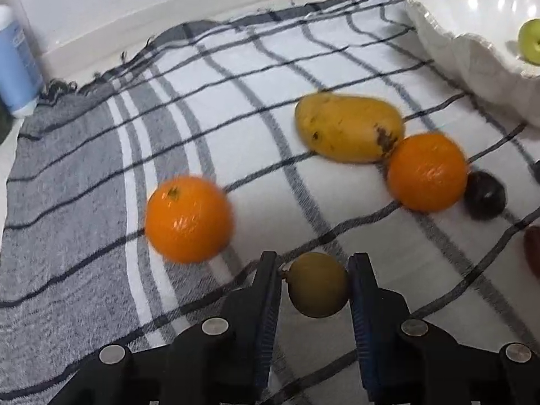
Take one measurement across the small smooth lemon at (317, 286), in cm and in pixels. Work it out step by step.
Physical size: about 2.3 cm
Edge pixels: (308, 252), (327, 317)
Size in the image = sqrt((327 - 308)^2 + (317 - 252)^2) = 68 px
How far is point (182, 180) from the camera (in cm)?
16.8
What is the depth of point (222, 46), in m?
0.336
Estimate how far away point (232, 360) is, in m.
0.066
